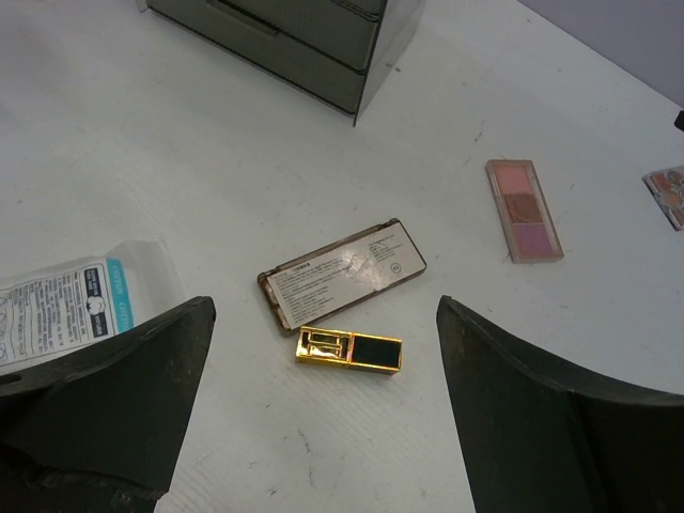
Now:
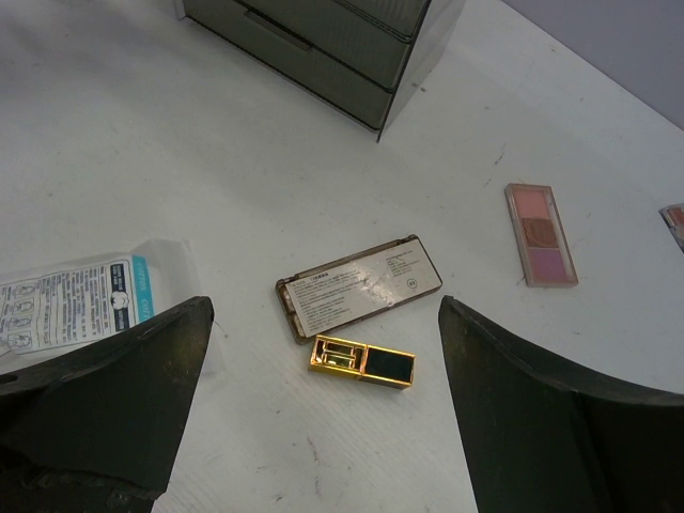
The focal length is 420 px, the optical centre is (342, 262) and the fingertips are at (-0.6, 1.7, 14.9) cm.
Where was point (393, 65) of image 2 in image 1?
[363, 46]
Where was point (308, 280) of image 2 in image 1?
[290, 271]
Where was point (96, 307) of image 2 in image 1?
[72, 314]
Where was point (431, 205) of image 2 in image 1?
[411, 187]
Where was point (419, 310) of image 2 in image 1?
[404, 294]
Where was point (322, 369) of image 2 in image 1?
[309, 360]
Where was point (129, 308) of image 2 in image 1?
[106, 312]
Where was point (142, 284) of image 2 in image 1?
[119, 288]
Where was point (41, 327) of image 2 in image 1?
[15, 338]
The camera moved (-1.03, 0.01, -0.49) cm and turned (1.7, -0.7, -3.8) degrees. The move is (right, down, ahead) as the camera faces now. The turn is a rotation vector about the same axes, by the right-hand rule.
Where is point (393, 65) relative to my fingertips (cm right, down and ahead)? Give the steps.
Match in image 1: (363, 46)
Lens distortion: small
Corrected for the turn = (363, 46) rotated by (-1.7, 0.7, 3.8) degrees = (381, 63)
Disparity in x = 381 − 393 = -12 px
Pixels from centre = 381 − 342 = 39 px
Depth = (focal length × move right − pixels from centre × move ahead) ÷ disparity = (420 × (-1.03) − 39 × (-0.49)) ÷ (-12) = (-432.6 − (-19.11)) ÷ (-12) = -413.49 ÷ (-12) = 34.5 cm
Right of the camera ≈ 4.3 cm
Down from the camera ≈ -16.3 cm
Offset = (right, down, depth) − fingertips = (4.3, -16.3, 34.5) − (-0.6, 1.7, 14.9) = (4.9, -18.0, 19.6) cm
Is that point where the fingertips would close? no
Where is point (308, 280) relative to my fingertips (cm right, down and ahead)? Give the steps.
Match in image 1: (290, 271)
Lens distortion: small
Corrected for the turn = (290, 271) rotated by (-1.7, 0.7, 3.8) degrees = (294, 280)
Disparity in x = 294 − 308 = -14 px
Pixels from centre = 294 − 342 = -48 px
Depth = (focal length × move right − pixels from centre × move ahead) ÷ disparity = (420 × (-1.03) − (-48) × (-0.49)) ÷ (-14) = (-432.6 − 23.52) ÷ (-14) = -456.12 ÷ (-14) = 32.6 cm
Right of the camera = (x − centre x) × depth ÷ focal length = (308 − 342) × 32.6 ÷ 420 = -2.6 cm
Down from the camera = (y − centre y) × depth ÷ focal length = (280 − 262) × 32.6 ÷ 420 = 1.4 cm
Offset = (right, down, depth) − fingertips = (-2.6, 1.4, 32.6) − (-0.6, 1.7, 14.9) = (-2.0, -0.3, 17.7) cm
Is that point where the fingertips would close? no
